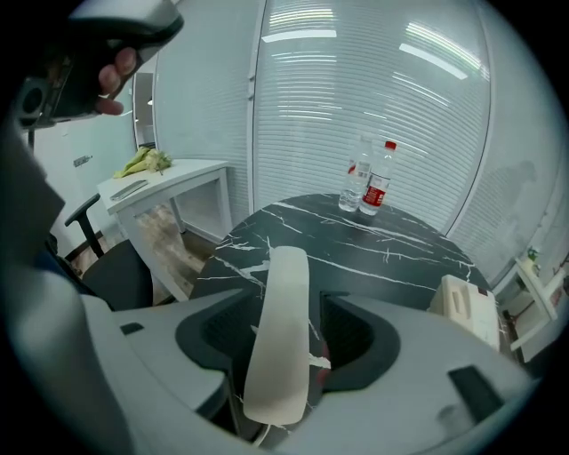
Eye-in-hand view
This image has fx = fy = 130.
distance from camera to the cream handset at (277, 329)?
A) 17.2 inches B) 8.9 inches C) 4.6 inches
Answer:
C
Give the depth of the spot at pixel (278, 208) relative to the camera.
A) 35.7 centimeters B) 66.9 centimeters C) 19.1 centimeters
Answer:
A
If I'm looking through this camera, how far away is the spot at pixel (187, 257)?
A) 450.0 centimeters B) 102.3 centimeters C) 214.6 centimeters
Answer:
B
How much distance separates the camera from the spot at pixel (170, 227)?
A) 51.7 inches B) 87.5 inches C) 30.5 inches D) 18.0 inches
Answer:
A
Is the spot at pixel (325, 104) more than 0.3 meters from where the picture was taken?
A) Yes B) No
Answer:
A
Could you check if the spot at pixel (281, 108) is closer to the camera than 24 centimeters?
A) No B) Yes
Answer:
A
